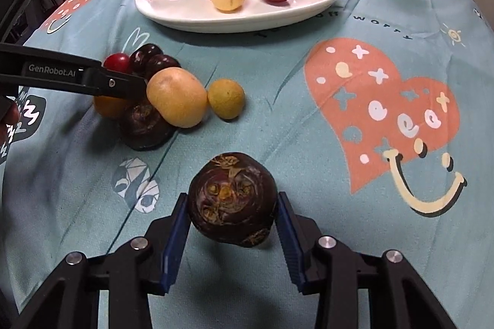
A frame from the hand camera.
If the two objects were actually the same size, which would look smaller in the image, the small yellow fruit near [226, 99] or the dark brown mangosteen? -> the small yellow fruit
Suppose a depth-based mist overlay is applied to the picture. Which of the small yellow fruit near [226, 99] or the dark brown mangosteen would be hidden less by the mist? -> the dark brown mangosteen
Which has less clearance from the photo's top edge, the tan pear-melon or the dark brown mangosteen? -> the tan pear-melon
